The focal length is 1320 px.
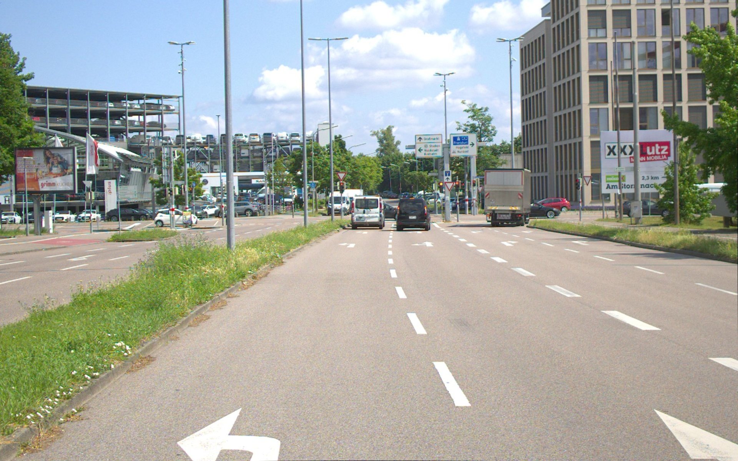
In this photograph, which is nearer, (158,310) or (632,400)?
(632,400)

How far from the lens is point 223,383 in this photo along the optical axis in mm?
11611

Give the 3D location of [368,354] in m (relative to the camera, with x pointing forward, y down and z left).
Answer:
(14.01, 1.36, -0.01)

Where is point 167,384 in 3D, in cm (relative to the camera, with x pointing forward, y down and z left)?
(1159, 139, 175)

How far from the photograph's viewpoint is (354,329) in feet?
55.9

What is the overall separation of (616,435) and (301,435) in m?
2.15

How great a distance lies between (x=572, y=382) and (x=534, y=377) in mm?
435

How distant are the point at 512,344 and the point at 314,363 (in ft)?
9.52

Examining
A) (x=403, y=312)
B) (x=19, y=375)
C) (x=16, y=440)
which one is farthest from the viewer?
(x=403, y=312)

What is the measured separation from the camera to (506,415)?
9919 millimetres

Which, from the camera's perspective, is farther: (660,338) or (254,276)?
(254,276)

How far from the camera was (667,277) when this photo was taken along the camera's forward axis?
2800 cm

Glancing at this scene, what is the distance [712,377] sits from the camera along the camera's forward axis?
1223 centimetres

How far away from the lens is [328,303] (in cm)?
2124

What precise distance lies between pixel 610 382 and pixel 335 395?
2.61 m

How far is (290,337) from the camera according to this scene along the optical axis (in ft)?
51.9

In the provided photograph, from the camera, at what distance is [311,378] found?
11.9 meters

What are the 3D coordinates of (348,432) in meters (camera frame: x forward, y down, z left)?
(9.10, 1.42, 0.13)

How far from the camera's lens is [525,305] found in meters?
20.8

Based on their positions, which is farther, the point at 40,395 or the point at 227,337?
the point at 227,337

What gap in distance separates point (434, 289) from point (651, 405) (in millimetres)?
14322

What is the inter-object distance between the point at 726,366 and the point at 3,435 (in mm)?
7804

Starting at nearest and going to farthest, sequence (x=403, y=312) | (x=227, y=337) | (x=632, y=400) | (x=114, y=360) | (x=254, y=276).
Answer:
(x=632, y=400) → (x=114, y=360) → (x=227, y=337) → (x=403, y=312) → (x=254, y=276)
